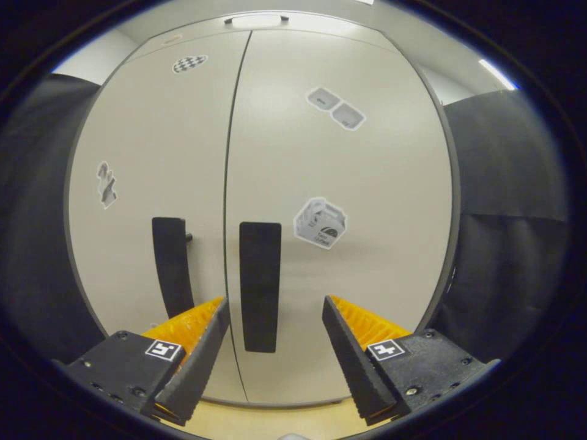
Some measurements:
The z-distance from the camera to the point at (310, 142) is 0.166 metres.
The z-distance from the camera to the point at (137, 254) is 0.158 metres.
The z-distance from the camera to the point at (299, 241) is 0.172 metres.
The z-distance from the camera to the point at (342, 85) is 0.165 metres.
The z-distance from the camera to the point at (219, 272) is 0.168 metres.
